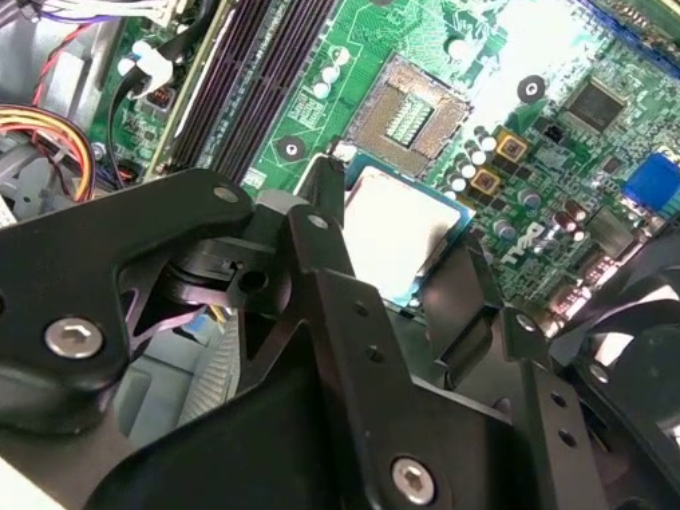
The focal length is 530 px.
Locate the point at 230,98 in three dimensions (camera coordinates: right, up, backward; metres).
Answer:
(-0.045, 0.066, -0.222)

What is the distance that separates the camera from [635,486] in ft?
0.318

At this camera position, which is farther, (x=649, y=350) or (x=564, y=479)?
(x=649, y=350)

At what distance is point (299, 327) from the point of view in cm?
9.0

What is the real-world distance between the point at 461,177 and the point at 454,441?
0.177m

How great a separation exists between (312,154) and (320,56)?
0.139 ft

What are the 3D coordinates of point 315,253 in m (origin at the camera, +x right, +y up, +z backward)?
(-0.005, 0.000, -0.101)

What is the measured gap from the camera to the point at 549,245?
26.1 cm

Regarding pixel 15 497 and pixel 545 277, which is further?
pixel 545 277

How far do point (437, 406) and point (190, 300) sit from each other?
0.052 m

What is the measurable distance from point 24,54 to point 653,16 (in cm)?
24.3

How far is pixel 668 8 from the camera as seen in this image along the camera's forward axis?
14.2 cm

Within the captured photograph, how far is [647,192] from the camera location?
233mm

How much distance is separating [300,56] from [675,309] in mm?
172

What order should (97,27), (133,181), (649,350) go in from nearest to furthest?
(649,350) < (97,27) < (133,181)

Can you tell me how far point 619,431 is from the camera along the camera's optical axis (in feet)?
0.341

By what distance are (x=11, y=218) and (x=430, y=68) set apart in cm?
17.9

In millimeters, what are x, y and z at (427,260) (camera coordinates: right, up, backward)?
(25, -2, -153)

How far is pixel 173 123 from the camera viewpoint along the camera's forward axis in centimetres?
19.6

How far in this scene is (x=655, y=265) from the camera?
0.652ft

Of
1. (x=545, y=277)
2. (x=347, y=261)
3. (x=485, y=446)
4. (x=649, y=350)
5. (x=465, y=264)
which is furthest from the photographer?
(x=545, y=277)

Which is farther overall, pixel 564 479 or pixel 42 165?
pixel 42 165

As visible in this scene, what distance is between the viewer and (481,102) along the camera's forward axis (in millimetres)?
224
